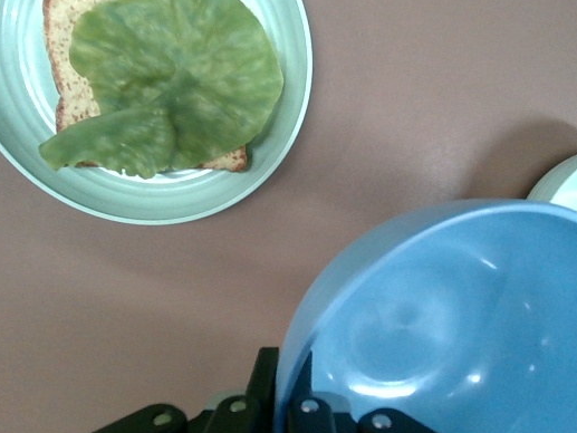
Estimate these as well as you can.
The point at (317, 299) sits 5.1 in from the camera.
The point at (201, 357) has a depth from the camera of 13.6 in.
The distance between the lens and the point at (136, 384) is 13.6 in.
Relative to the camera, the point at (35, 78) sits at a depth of 10.5 in.
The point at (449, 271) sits 7.1 in from the camera.
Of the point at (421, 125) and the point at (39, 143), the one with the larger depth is the point at (421, 125).
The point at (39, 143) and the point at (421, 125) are 10.0 in apart.
